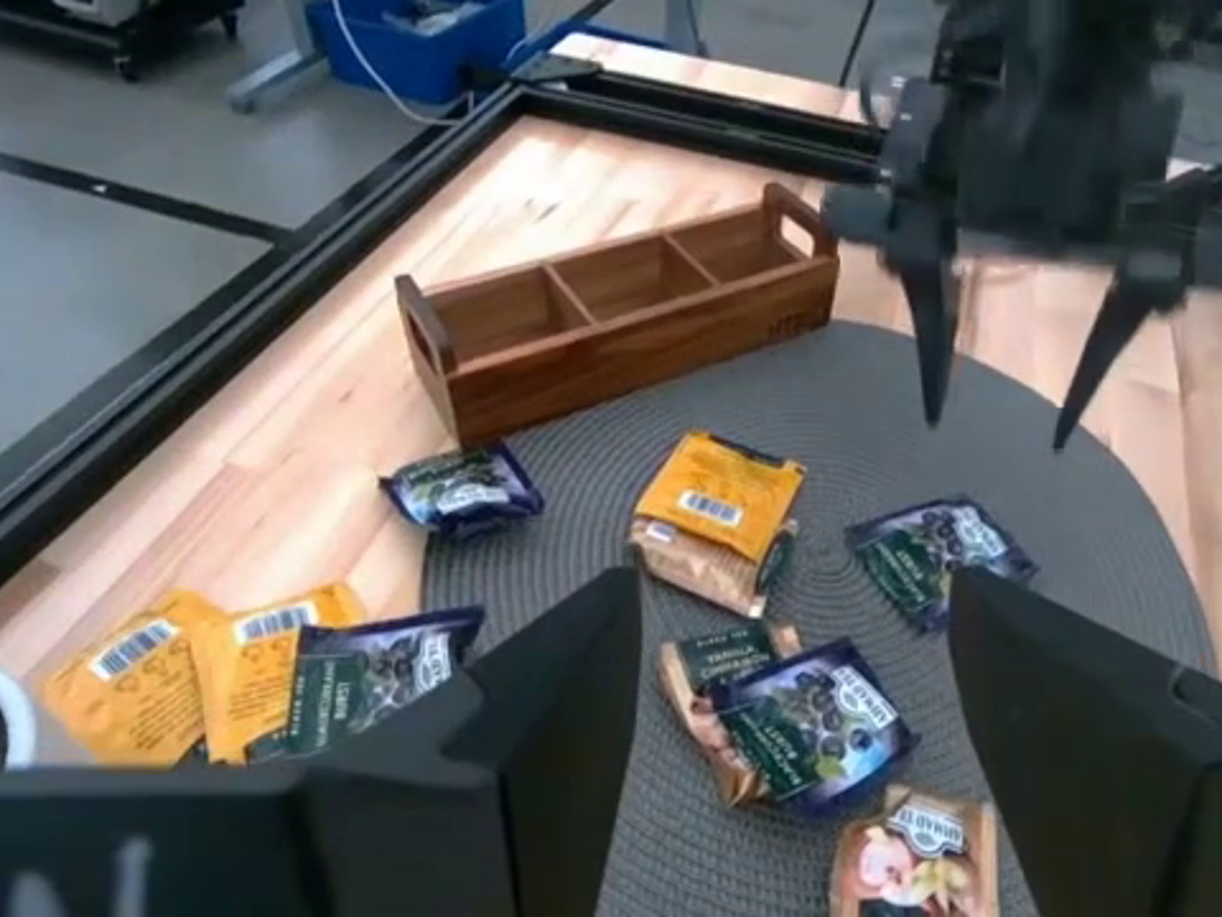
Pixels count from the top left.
* **width (the dark tea packet at column 459, row 492) (m):** 0.059
